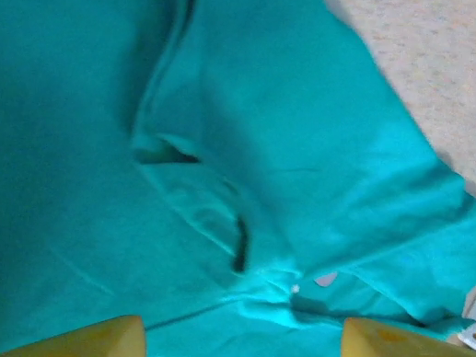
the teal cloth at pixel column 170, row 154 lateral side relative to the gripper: left
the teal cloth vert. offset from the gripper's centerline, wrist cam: 26mm up
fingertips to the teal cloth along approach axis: 68mm
